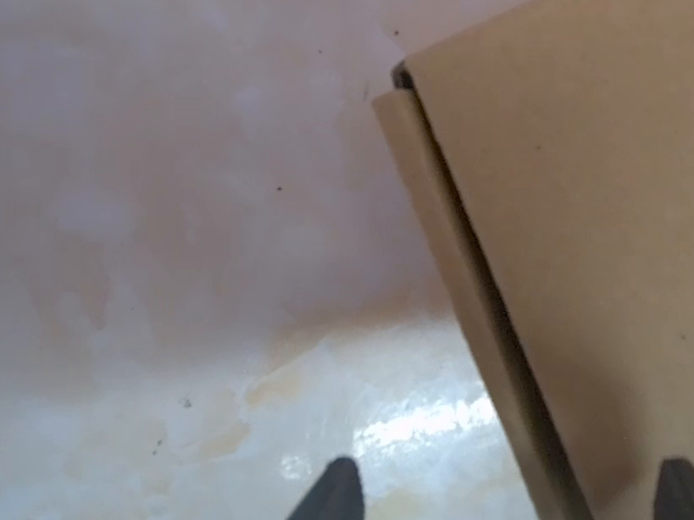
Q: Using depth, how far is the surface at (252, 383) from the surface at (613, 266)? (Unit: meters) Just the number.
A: 0.103
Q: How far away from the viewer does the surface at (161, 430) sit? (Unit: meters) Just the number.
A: 0.173
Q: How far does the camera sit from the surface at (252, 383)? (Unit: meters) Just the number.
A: 0.167
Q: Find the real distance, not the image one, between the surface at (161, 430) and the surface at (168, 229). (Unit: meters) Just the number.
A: 0.049
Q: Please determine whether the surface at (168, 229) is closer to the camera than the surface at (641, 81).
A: no
